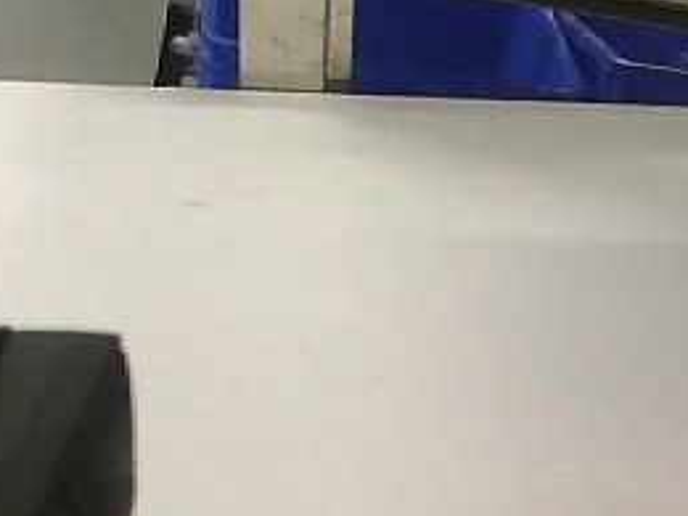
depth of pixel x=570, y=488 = 459 millimeters
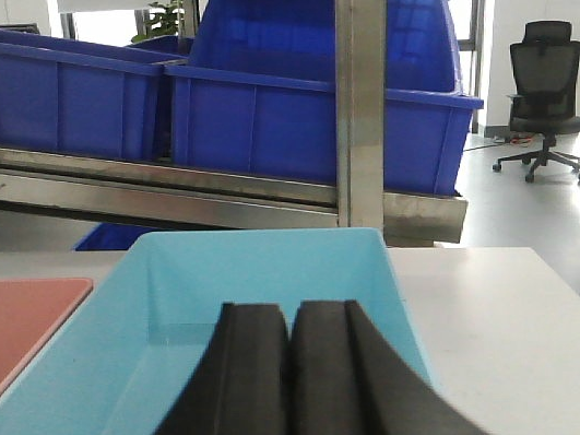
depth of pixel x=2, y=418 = 301 millimeters
